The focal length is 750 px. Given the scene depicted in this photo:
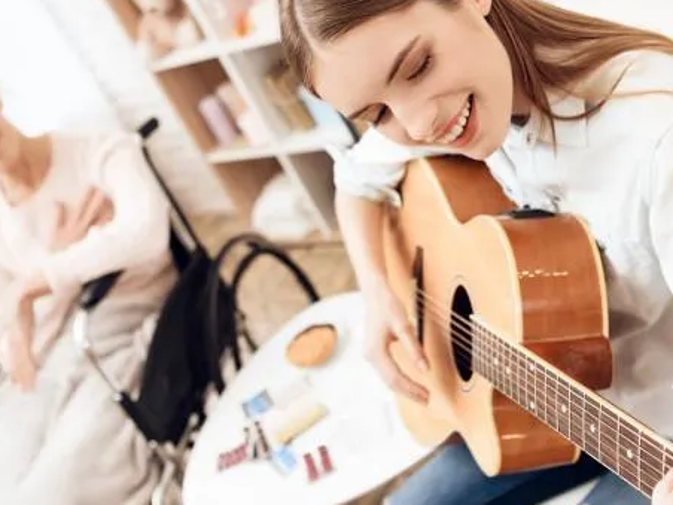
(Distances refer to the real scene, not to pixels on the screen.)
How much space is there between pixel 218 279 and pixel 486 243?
0.71 meters

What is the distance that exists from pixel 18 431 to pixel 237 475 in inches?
19.7

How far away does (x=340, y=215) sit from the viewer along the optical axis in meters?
1.23

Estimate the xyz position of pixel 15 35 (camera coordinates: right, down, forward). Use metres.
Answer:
(-1.04, -0.71, 2.50)

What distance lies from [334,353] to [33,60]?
1.77m

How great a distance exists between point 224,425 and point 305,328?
0.23m

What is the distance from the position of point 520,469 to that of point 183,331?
790mm

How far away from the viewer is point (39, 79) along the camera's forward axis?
2569 mm

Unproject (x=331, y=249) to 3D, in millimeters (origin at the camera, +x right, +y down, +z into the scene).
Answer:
(-16, -10, 2409)

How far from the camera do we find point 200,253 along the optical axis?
158cm

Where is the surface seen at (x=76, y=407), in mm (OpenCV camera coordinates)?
(-492, 294, 1457)

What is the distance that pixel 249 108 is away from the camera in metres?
2.34

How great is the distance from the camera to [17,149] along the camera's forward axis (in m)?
1.54

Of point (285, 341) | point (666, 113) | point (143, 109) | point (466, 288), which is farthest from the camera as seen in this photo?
point (143, 109)

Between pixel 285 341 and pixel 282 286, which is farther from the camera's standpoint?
pixel 282 286

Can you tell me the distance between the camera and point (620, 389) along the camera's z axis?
2.90 feet

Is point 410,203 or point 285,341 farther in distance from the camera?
point 285,341

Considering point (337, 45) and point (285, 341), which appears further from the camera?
point (285, 341)

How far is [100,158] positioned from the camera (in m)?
1.53

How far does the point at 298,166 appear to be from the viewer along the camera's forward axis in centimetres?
233

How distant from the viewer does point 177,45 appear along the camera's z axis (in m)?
2.28

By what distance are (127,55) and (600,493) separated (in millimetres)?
2310

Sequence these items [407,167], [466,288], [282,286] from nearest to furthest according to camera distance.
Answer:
[466,288], [407,167], [282,286]
